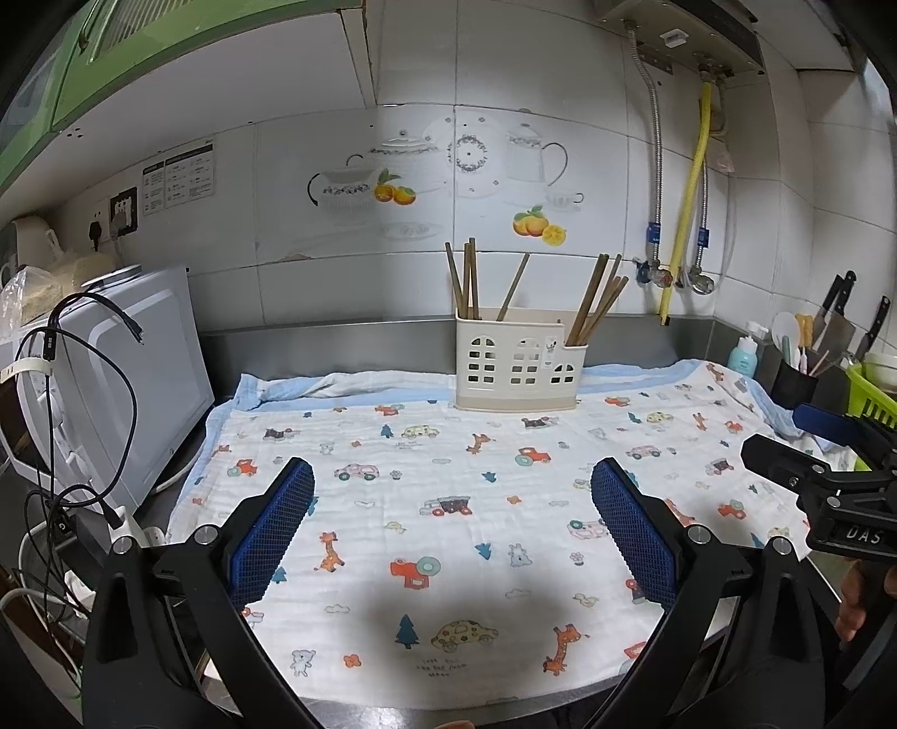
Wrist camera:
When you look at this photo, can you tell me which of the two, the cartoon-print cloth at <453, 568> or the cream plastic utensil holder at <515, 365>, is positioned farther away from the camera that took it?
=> The cream plastic utensil holder.
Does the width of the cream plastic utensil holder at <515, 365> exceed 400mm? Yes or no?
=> No.
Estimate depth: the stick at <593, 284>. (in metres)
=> 0.422m.
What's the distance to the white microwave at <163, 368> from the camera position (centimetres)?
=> 34.7cm.
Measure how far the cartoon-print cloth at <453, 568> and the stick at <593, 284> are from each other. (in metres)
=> 0.374m.
